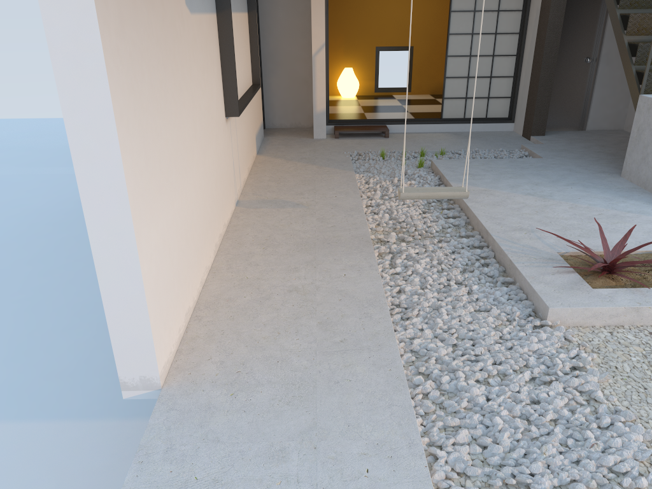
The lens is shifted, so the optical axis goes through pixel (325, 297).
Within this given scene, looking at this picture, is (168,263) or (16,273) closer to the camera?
(168,263)

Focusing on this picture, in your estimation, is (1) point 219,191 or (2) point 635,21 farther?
(2) point 635,21

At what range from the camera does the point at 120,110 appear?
2.01 metres

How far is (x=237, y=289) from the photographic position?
334 centimetres

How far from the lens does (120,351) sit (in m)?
2.38

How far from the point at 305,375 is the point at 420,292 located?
1096 millimetres

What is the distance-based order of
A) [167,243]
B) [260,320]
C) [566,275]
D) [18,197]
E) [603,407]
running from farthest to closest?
[18,197]
[566,275]
[260,320]
[167,243]
[603,407]

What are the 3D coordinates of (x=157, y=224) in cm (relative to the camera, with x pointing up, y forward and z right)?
(32, 244, -73)

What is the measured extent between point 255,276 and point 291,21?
5259 millimetres

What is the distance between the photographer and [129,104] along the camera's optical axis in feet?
6.90

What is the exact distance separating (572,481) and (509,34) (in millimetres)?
6734

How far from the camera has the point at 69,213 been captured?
6861 millimetres

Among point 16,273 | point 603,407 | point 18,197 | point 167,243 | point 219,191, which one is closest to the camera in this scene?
point 603,407

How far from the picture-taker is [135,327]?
2.32 meters

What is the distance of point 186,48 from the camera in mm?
3043

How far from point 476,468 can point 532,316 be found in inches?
52.2

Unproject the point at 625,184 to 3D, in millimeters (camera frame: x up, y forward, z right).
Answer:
(1008, 5031, 2681)

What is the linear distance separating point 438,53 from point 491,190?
5.91 m

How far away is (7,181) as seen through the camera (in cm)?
821

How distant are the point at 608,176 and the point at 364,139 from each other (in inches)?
119

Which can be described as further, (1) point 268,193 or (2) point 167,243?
(1) point 268,193

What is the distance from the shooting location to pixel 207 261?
3.54 metres

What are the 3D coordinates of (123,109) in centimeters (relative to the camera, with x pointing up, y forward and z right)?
(68, 203, -73)
